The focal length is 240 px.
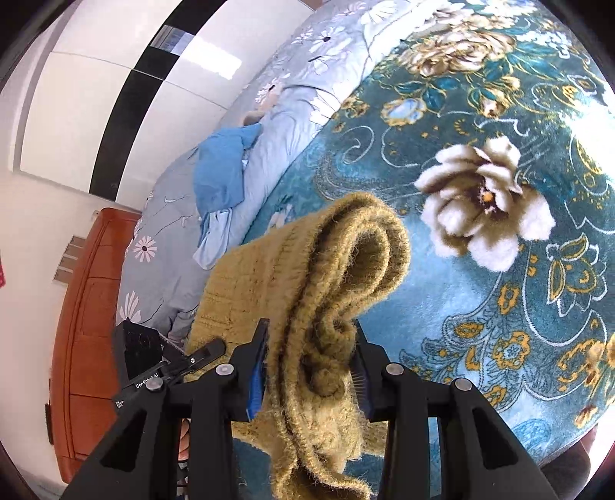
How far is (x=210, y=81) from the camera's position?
3.868 feet

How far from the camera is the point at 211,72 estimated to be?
44.64 inches

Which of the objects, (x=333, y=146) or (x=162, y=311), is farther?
(x=162, y=311)

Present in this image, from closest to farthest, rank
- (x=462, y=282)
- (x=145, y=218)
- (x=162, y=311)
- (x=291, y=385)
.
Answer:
(x=291, y=385) < (x=462, y=282) < (x=162, y=311) < (x=145, y=218)

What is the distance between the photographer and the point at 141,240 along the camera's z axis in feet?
3.125

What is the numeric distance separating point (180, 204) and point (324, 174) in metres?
0.942

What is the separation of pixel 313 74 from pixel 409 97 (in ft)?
0.881

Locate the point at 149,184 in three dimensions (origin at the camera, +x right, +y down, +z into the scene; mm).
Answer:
(-1268, -646, 1517)

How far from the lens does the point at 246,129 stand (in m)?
0.549

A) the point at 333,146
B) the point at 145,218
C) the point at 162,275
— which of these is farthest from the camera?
the point at 145,218

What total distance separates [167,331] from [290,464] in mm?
870

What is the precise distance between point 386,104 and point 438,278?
1.007 feet

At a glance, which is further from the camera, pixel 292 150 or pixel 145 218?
pixel 145 218

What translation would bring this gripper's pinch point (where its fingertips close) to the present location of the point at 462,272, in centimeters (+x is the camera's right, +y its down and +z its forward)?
(15.5, -2.8, 7.0)

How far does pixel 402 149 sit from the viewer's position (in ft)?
0.937

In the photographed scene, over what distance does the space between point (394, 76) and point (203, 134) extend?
1.589 m

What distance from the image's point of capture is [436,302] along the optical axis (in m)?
0.215

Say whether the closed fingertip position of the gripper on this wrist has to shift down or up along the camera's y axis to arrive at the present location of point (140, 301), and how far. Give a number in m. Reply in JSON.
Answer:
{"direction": "down", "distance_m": 0.111}

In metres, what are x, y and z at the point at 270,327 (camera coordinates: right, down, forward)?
(-0.015, 0.027, 0.098)

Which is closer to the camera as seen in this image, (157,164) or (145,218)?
(145,218)

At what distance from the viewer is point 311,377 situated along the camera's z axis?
0.293 ft

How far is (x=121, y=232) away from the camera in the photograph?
1.204m

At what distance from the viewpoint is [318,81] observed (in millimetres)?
408

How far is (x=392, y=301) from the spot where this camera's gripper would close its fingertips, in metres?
0.159

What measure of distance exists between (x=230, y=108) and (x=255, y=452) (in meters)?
1.533

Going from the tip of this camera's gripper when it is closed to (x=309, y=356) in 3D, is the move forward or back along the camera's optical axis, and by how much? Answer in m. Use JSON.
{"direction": "back", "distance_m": 0.040}

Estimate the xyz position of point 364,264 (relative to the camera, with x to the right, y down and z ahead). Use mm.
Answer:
(25, 0, 99)
